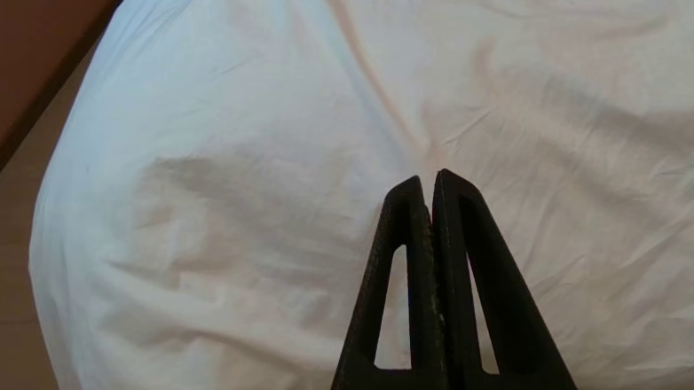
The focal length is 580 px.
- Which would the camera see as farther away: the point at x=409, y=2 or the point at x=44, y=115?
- the point at x=44, y=115
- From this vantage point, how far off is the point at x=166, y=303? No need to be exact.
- 366 mm
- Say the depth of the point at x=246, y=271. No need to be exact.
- 375 mm
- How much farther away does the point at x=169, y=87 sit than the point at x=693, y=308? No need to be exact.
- 68 mm
